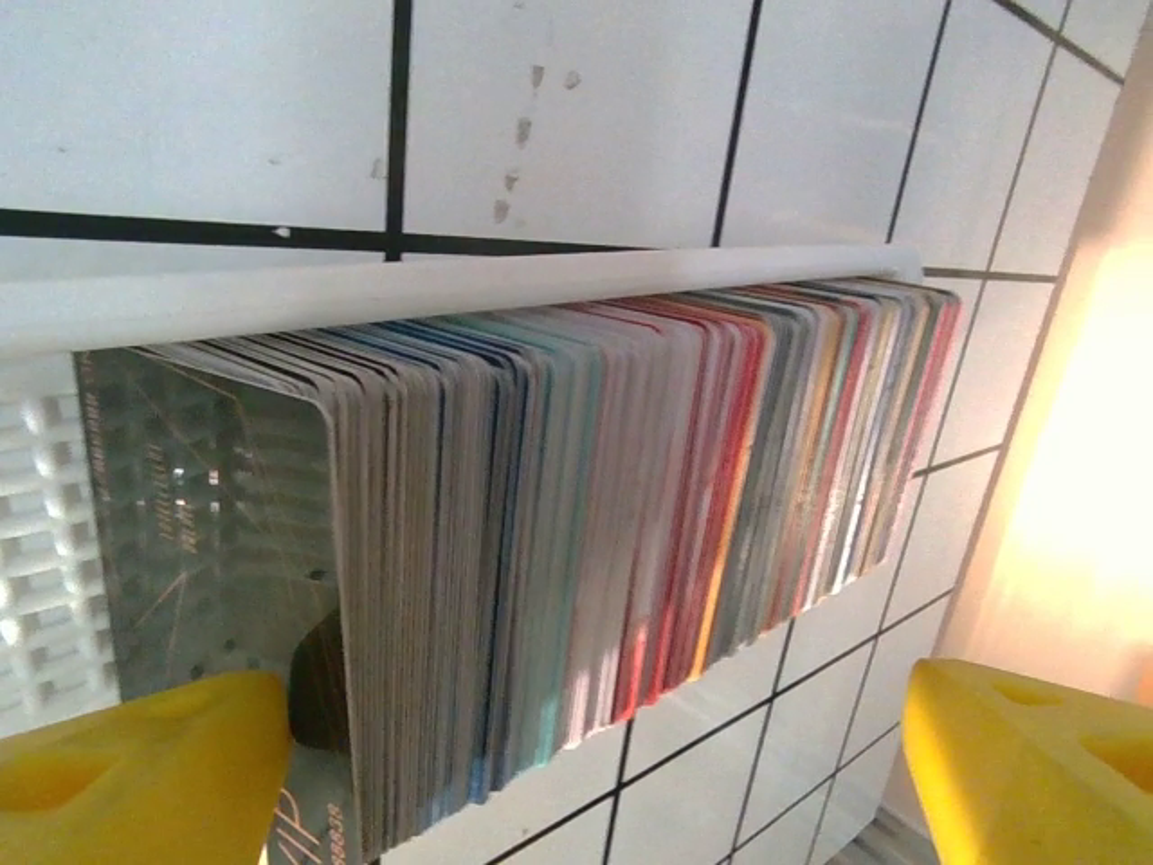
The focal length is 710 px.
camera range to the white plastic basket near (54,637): 12 cm.
